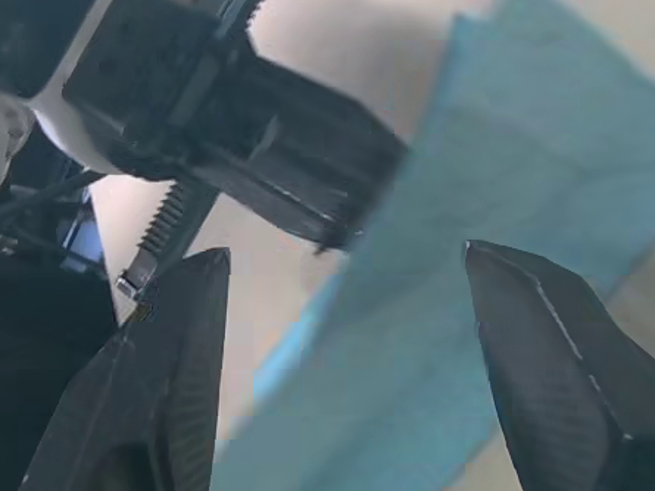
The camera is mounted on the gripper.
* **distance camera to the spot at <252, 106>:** 13.1 cm
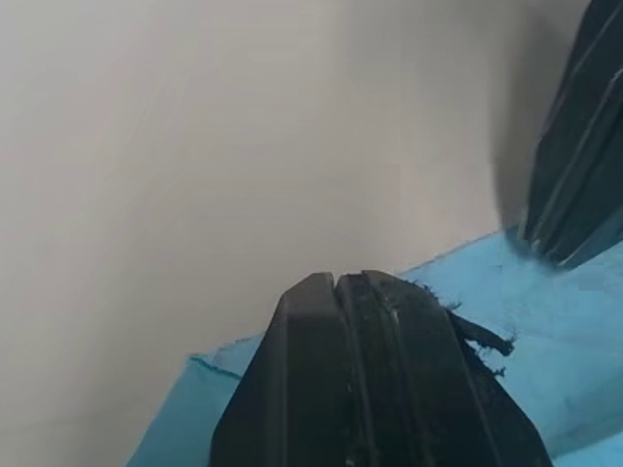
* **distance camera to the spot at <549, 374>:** 9.6 cm
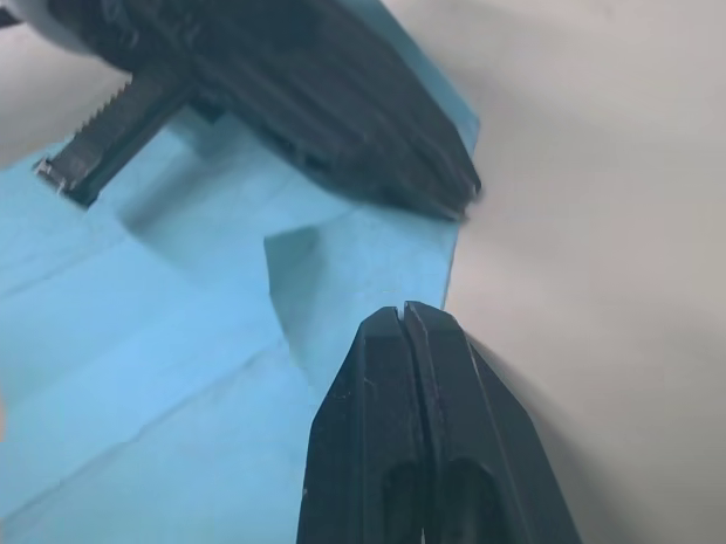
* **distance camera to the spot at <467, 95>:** 13.1 cm
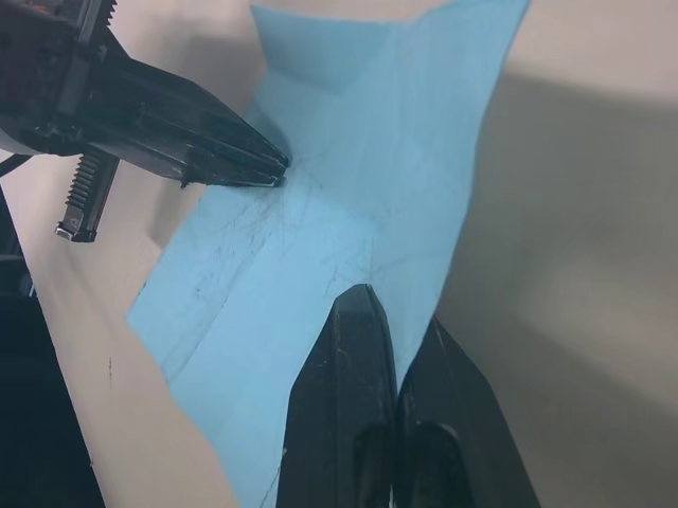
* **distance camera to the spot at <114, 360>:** 19.3 cm
